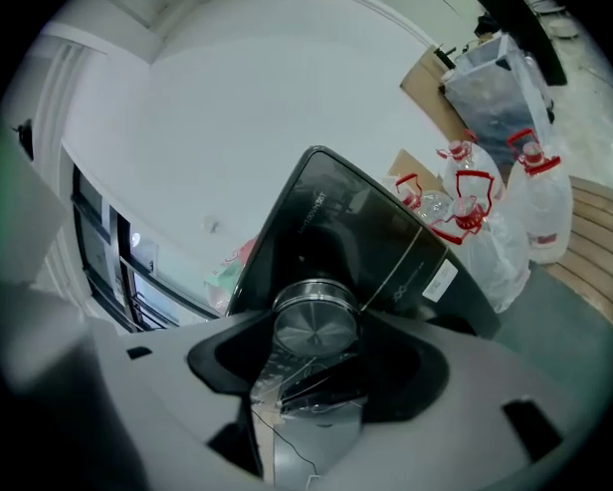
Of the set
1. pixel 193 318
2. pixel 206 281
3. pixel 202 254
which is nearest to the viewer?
pixel 206 281

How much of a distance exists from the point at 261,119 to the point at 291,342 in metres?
0.92

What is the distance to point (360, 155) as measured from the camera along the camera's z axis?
27.84 inches

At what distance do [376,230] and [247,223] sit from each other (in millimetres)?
881

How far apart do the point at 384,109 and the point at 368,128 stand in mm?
169

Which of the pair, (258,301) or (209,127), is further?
(209,127)

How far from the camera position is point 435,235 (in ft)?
0.30

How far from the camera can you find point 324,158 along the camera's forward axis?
3.06 inches

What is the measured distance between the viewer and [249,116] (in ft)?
1.99

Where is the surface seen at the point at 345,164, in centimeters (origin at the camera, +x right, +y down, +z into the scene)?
(2.3, -4.7, 7.9)

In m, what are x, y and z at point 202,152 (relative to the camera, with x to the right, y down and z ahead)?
(-0.598, -0.518, 0.674)

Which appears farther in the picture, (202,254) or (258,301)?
(202,254)

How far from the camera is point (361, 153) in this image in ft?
2.31

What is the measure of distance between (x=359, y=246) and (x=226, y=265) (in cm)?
27.3

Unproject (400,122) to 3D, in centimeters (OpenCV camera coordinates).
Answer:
(53.2, -70.2, 61.2)

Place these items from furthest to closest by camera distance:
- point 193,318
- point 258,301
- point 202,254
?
point 193,318 → point 202,254 → point 258,301

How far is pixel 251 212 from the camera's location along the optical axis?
2.746 feet

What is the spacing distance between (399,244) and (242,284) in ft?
0.37

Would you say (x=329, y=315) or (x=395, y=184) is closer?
(x=329, y=315)

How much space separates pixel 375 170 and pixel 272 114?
0.64 m

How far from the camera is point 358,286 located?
4.03 inches

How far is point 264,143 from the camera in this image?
67.7 centimetres

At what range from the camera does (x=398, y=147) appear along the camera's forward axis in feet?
2.22
